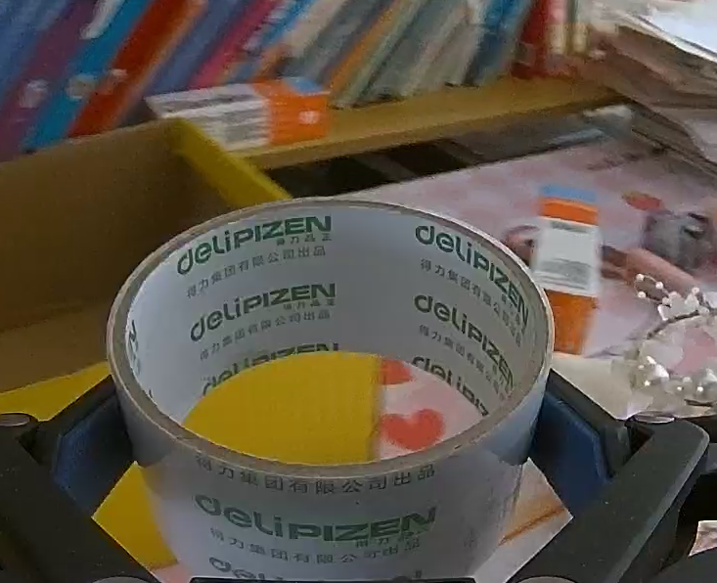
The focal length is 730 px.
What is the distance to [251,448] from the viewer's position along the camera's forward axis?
11.20 inches

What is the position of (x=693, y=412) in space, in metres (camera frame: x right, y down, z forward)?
(0.111, 0.042, 0.223)

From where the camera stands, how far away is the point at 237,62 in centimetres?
59.8

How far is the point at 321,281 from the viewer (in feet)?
0.536

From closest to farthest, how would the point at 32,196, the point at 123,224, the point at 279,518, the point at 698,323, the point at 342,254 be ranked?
the point at 279,518 → the point at 342,254 → the point at 698,323 → the point at 32,196 → the point at 123,224

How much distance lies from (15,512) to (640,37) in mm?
743

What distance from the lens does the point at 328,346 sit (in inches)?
6.73

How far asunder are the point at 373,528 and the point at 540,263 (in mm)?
340

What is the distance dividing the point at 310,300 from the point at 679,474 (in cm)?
9.8

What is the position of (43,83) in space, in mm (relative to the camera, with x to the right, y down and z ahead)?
(-251, -160, 524)

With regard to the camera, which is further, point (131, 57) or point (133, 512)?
point (131, 57)

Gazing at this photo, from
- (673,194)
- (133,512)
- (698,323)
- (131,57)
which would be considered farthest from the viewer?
(673,194)

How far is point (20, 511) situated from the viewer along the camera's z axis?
0.245 ft

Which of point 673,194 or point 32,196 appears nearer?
point 32,196

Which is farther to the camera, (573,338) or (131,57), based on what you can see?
(131,57)

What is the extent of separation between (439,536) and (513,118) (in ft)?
2.095

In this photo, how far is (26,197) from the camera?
0.387 meters

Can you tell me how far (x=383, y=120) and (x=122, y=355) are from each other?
22.27 inches

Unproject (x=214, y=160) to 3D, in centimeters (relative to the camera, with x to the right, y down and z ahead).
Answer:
(-7.9, -7.1, 38.9)

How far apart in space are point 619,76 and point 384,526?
73.7cm

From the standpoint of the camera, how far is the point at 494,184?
63.8 centimetres

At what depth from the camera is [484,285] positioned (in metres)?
0.143

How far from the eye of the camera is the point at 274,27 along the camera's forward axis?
598 millimetres
